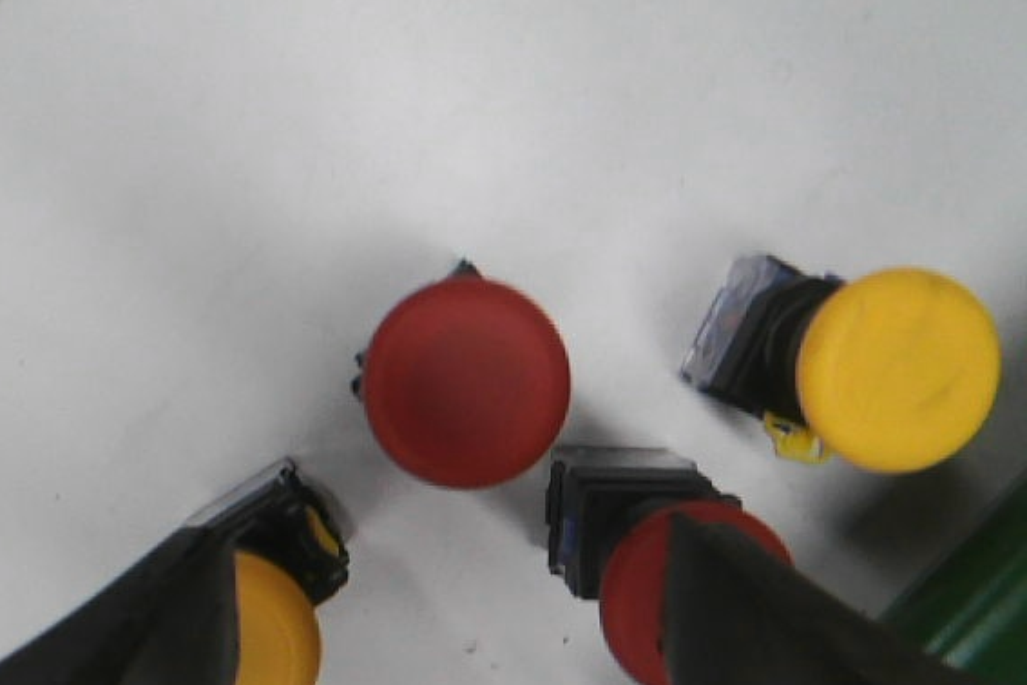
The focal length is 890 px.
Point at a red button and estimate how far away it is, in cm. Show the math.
Pixel: (466, 374)
Edge pixels: (392, 457), (539, 310)
Size in pixels = √((539 − 392)² + (457 − 310)²) = 208 px
True size ≈ 3.8 cm
Distance from the camera = focal length × true size ÷ size in pixels = 890 × 3.8 ÷ 208 = 16.3 cm
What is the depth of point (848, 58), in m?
0.233
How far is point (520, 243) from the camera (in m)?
0.233
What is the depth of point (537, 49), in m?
0.227
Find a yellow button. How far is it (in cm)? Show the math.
Pixel: (901, 348)
Edge pixels: (898, 269), (898, 472)
Size in pixels = 472 − 269 = 203 px
True size ≈ 3.9 cm
Distance from the camera = focal length × true size ÷ size in pixels = 890 × 3.9 ÷ 203 = 17.1 cm
